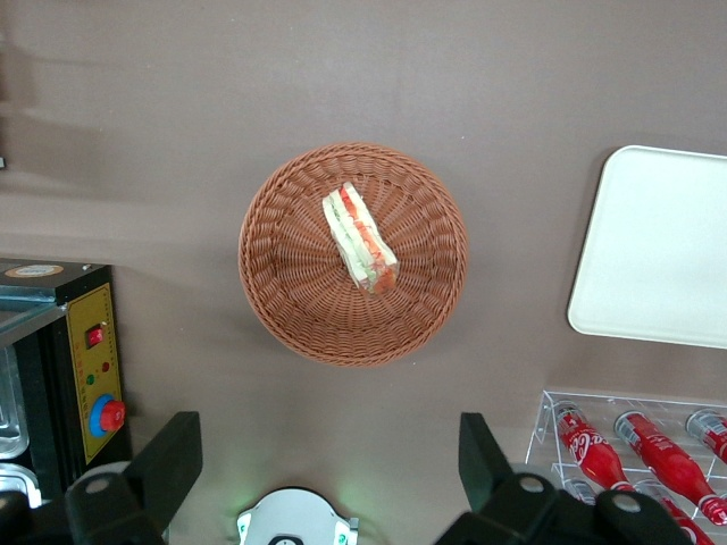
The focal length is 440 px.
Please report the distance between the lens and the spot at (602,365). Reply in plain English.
I'd estimate 66.5 cm.
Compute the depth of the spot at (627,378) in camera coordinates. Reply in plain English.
Depth: 67.1 cm.
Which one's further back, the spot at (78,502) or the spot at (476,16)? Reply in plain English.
Looks like the spot at (476,16).
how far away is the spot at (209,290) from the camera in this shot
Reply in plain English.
Somewhere near 63.6 cm.
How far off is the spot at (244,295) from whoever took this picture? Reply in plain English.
The camera is 63.9 cm from the spot at (244,295).
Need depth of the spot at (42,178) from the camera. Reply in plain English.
It's about 59.4 cm away.
